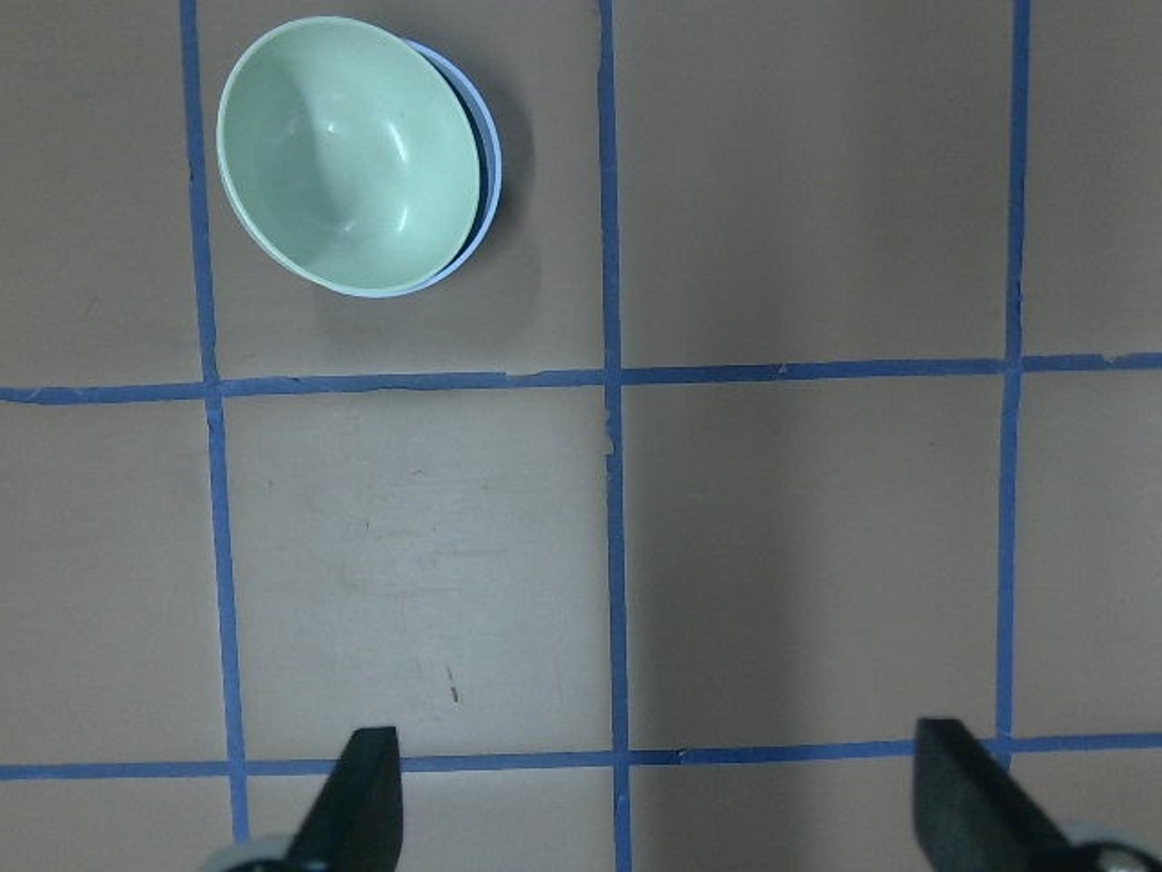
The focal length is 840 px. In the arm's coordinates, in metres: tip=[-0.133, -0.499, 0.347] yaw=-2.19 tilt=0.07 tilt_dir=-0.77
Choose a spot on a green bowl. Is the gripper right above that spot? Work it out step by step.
Green bowl: pixel (349, 162)
Going straight down, the gripper lands at: (605, 507)
Gap right in the picture ≈ -0.142 m
Gap up in the picture ≈ 0.203 m
Picture right, in the arm's axes = (cos(yaw), sin(yaw)) = (cos(-2.19), sin(-2.19)) = (-0.580, -0.814)
Picture up, in the arm's axes = (-sin(yaw), cos(yaw)) = (0.814, -0.580)
Move = gap right · picture right + gap up · picture up = -0.142 · (-0.580, -0.814) + 0.203 · (0.814, -0.580) = (0.248, -0.002) m
New position = tip + move = (-0.133, -0.499) + (0.248, -0.002) = (0.115, -0.501) m
Distance to move = √(0.248² + (-0.002)²) = 0.248 m
Lined up (within 0.02 m)? 0.248 ≥ 0.02, so no
